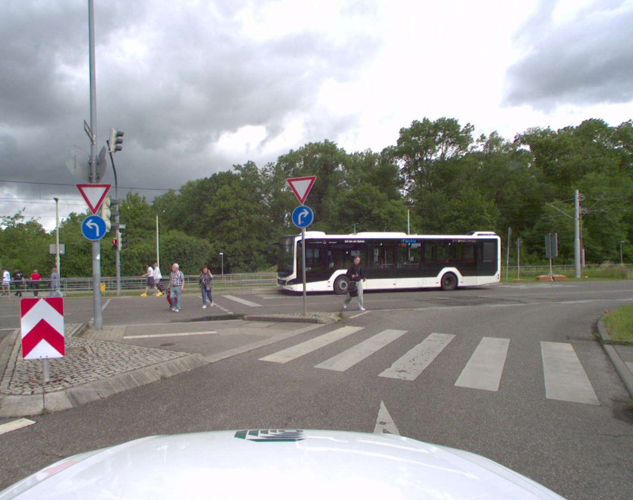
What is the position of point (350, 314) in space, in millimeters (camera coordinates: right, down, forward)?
(929, 1888, 12640)

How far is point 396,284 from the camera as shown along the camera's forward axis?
70.7 feet

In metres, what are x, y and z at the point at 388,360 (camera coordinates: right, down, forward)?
(1.10, 1.75, 6.83)

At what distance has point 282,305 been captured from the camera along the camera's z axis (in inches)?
610

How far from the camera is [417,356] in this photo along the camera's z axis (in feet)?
23.6

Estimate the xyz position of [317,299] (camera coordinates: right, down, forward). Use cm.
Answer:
(-8, 207, 1767)

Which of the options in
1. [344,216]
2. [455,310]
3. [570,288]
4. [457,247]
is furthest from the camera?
[344,216]

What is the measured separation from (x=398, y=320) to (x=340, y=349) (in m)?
4.08

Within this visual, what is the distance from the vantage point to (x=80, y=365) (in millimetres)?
5429

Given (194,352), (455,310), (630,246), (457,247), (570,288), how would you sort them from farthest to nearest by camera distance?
1. (630,246)
2. (457,247)
3. (570,288)
4. (455,310)
5. (194,352)

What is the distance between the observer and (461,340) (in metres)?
8.58

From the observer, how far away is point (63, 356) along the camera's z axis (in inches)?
192

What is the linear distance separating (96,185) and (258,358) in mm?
5998

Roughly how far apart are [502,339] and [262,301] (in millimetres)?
9801

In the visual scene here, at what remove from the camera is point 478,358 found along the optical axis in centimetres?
706

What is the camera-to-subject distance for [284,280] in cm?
2023

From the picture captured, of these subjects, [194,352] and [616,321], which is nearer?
[194,352]

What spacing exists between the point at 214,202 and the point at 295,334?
58374 mm

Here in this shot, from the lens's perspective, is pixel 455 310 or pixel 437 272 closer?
pixel 455 310

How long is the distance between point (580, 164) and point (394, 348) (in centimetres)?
7047

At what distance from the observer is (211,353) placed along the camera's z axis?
23.3 feet

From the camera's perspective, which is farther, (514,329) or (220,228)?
(220,228)

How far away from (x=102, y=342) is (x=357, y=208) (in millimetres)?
42890
